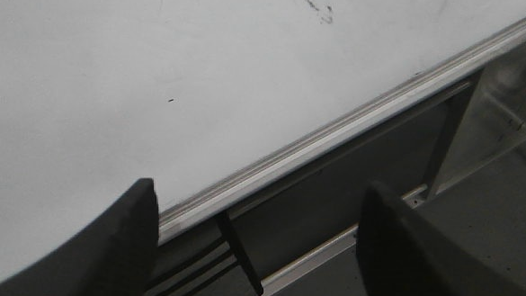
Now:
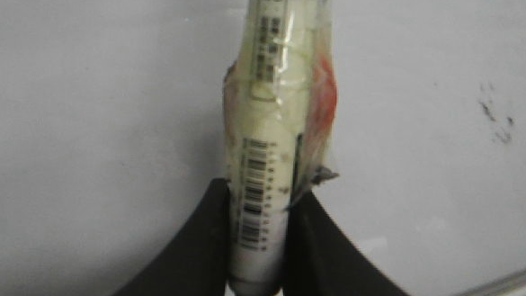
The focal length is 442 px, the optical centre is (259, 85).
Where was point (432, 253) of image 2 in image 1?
[300, 103]
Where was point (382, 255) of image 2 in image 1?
[267, 109]
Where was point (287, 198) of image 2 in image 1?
moved
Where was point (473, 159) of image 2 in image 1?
[311, 37]
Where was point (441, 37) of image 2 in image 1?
out of view
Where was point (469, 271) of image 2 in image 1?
[329, 112]
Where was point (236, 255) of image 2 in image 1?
moved
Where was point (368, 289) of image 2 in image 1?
on the gripper
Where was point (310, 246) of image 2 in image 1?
on the gripper
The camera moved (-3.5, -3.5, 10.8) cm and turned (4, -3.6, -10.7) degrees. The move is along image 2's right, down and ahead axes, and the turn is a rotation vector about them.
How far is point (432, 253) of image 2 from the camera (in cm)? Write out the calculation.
In image 1: (300, 103)
Lens distortion: small
Corrected for the turn = (300, 103) rotated by (-4, 3.6, 10.7) degrees = (321, 144)
Shift in x = 321 - 432 = -111 px
Pixels from centre = 321 - 259 = 62 px
Depth = (focal length × move right - pixels from centre × move ahead) / shift = (442 × (-3.5) - 62 × 10.8) / (-111) = (-1547 - 669.6) / (-111) = -2216.6 / (-111) = 20.0 cm
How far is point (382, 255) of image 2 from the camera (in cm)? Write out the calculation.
In image 1: (267, 109)
Lens distortion: small
Corrected for the turn = (267, 109) rotated by (-4, 3.6, 10.7) degrees = (287, 144)
Shift in y = 144 - 255 = -111 px
Pixels from centre = 144 - 85 = 59 px
Depth = (focal length × move down - pixels from centre × move ahead) / shift = (442 × (-3.5) - 59 × 10.8) / (-111) = (-1547 - 637.2) / (-111) = -2184.2 / (-111) = 19.7 cm
